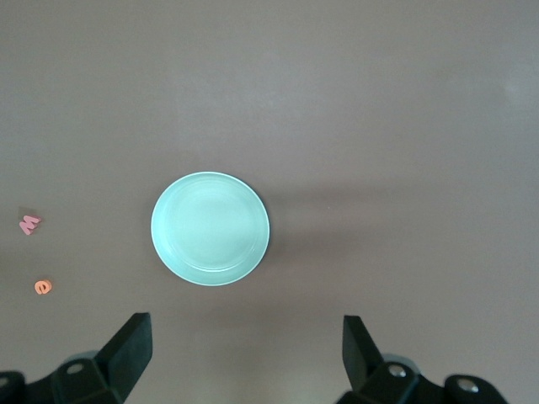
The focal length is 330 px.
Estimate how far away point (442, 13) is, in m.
0.504
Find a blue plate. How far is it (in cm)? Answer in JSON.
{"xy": [210, 223], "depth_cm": 56.4}
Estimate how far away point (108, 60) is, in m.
0.516
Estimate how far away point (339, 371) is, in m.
0.623
